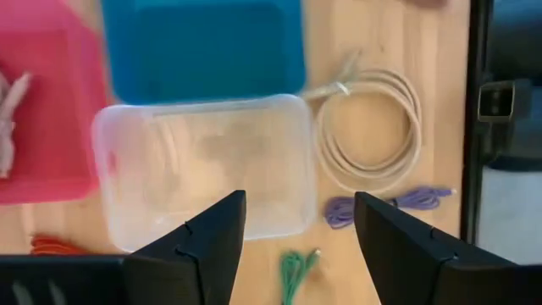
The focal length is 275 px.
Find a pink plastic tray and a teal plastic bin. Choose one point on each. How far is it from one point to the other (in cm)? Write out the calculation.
Pink plastic tray: pixel (42, 127), depth ≈ 30.3 cm
Teal plastic bin: pixel (203, 47), depth ≈ 31.7 cm
Offset in the image plane ≈ 20.1 cm
Depth offset = 31.7 - 30.3 = 1.4 cm
Straight-line distance = sqrt(offset in the image plane^2 + depth offset^2) = sqrt(20.1^2 + 1.4^2) = 20.1 cm
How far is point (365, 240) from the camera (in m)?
0.093
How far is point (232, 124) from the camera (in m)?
0.333
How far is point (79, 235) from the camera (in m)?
0.323
